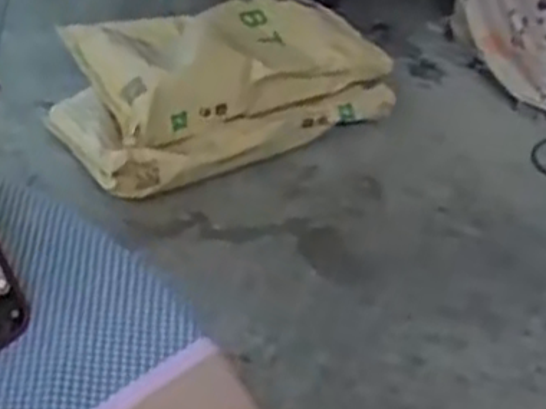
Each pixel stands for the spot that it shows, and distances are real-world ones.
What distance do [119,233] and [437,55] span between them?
1.137 meters

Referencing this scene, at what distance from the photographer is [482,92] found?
2531mm

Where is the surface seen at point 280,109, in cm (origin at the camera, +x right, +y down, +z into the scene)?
(1.8, -22.9, 227.9)

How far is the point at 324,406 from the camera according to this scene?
64.73 inches

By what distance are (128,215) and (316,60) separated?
64.4 centimetres

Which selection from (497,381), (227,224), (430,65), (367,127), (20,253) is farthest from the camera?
(430,65)

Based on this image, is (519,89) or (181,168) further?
(519,89)

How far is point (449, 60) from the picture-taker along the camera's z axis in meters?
2.720

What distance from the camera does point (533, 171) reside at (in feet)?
7.169

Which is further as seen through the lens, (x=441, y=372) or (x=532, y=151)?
(x=532, y=151)

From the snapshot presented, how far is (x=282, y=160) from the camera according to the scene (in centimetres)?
227.8

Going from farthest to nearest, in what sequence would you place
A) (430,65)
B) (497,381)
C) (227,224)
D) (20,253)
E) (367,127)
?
(430,65), (367,127), (227,224), (497,381), (20,253)

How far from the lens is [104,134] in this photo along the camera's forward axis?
2192 millimetres

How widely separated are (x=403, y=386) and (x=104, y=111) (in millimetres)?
988

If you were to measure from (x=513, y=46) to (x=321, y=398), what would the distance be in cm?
124.9

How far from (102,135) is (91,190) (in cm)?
19.8

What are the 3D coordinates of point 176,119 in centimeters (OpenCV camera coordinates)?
(-23.1, -20.2, 223.4)

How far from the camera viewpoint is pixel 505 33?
248.3cm

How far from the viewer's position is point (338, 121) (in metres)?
2.335

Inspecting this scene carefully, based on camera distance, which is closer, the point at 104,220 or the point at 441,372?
the point at 441,372

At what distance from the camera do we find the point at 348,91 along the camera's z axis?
2388 millimetres

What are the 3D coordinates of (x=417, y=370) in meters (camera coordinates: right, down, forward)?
(0.250, 0.290, 1.670)

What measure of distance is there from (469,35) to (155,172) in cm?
98.7
